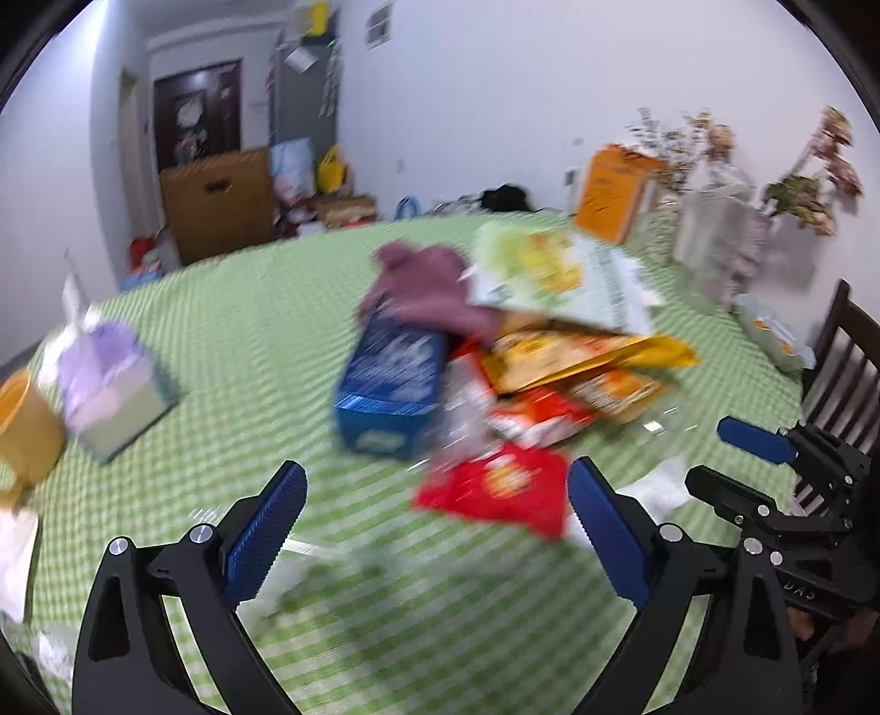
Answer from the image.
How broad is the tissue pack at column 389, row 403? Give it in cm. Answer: Around 6.2 cm.
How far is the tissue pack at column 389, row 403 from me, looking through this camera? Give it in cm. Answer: Around 18.8 cm.
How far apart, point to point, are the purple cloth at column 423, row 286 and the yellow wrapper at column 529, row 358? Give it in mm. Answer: Around 97 mm.
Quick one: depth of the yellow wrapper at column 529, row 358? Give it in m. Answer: Around 0.246 m.
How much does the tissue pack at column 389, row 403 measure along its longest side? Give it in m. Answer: Around 0.091 m.
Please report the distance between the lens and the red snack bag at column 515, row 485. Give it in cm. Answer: Around 19.2 cm.
